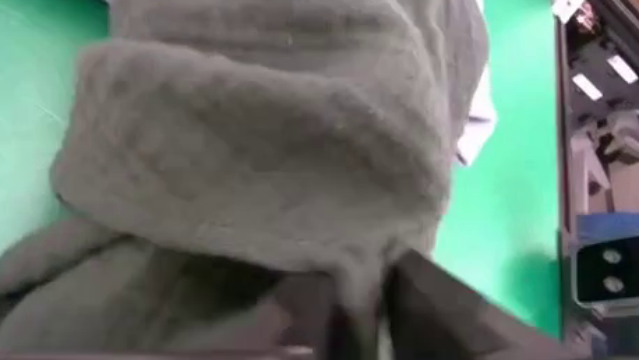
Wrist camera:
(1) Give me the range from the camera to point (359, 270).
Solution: Approximately 3.7 inches.
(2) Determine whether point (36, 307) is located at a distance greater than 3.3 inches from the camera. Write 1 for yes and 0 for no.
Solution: 1
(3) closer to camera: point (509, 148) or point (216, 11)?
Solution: Point (216, 11).
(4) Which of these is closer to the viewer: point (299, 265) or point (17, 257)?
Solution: Point (299, 265).
